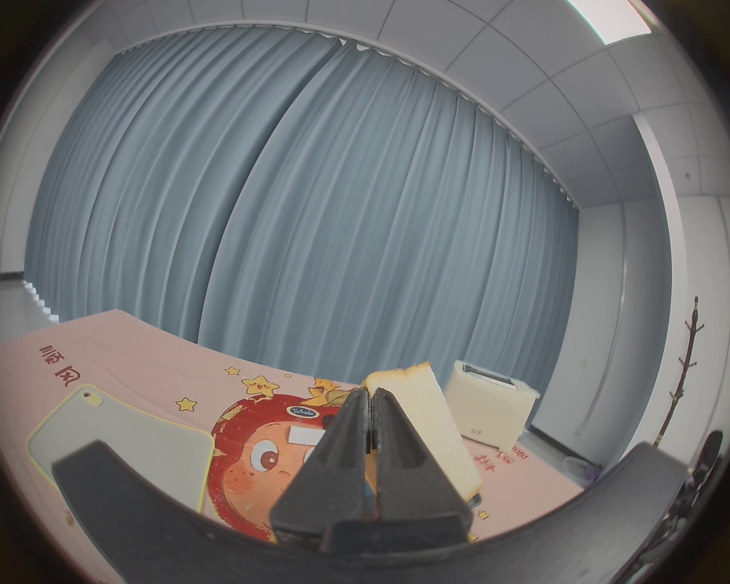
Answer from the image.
Q1. Which sits closer to the camera, the bread slice at column 422, row 426 or the spot at pixel column 487, row 251, in this frame?
A1. the bread slice at column 422, row 426

Q2. Determine whether the spot at pixel column 225, row 267 or the spot at pixel column 411, row 300 is closer to the camera.
A2. the spot at pixel column 225, row 267

Q3. Could you estimate how far the spot at pixel column 428, row 237 is from the camera?
A3. about 109.4 centimetres

Q4. Estimate the distance between the camera and the spot at pixel column 420, row 319.
A4. about 115.0 centimetres

Q5. What's the camera depth reading for the spot at pixel column 502, row 186?
A5. about 123.7 centimetres

